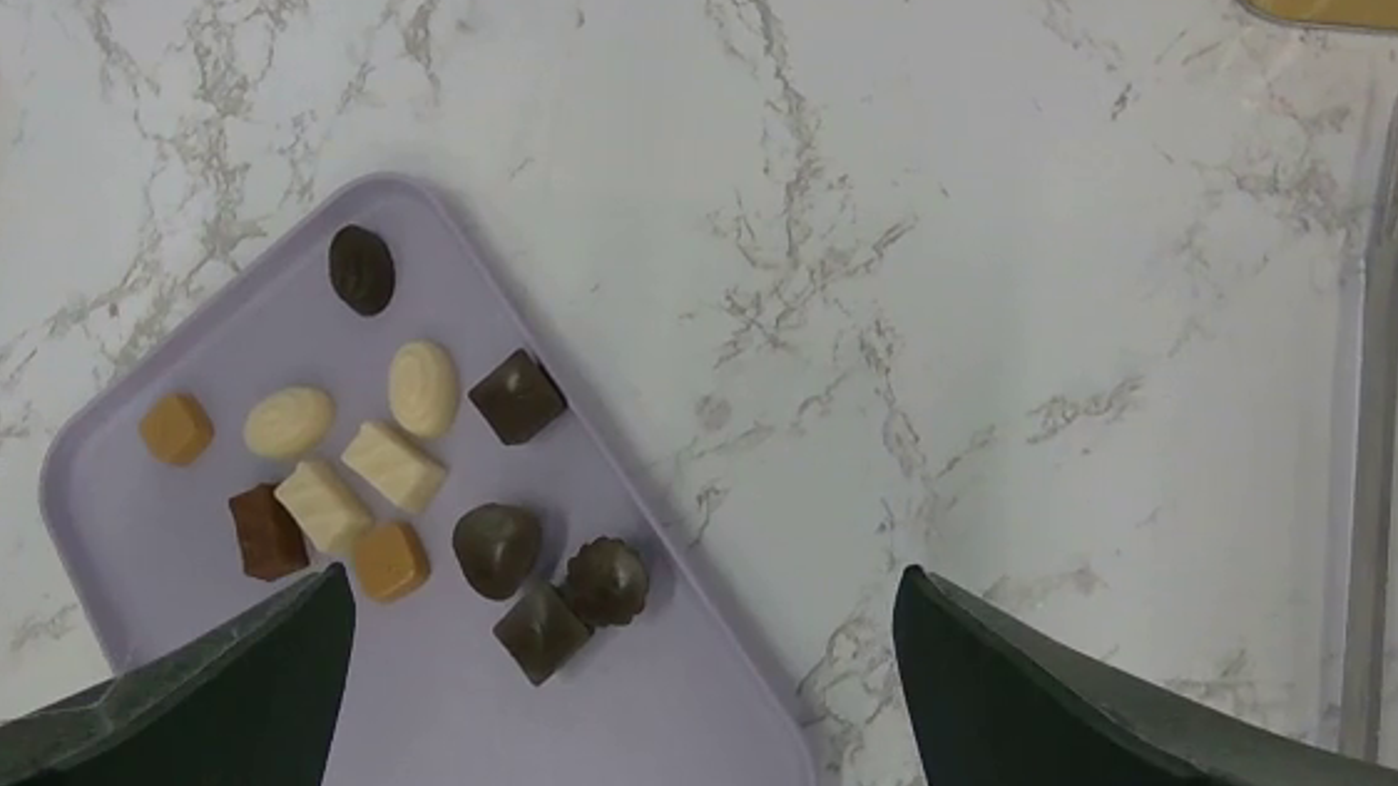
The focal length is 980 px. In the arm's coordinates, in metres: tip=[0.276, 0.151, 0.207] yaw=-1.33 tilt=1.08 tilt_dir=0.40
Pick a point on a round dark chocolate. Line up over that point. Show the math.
Round dark chocolate: pixel (361, 257)
Spot straight below the gripper: (790, 622)
Offset right in the image ≈ -0.160 m
Offset up in the image ≈ 0.144 m
Image right, in the arm's axes = (cos(yaw), sin(yaw)) = (cos(-1.33), sin(-1.33)) = (0.238, -0.971)
Image up, in the arm's axes = (-sin(yaw), cos(yaw)) = (0.971, 0.238)
Move = offset right × image right + offset up × image up = -0.160 × (0.238, -0.971) + 0.144 × (0.971, 0.238) = (0.102, 0.190) m
Target = tip + move = (0.276, 0.151) + (0.102, 0.190) = (0.378, 0.341) m
Distance to move = √(0.102² + 0.190²) = 0.216 m
Lined up to begin with (within 0.02 m)? 0.216 ≥ 0.02, so no
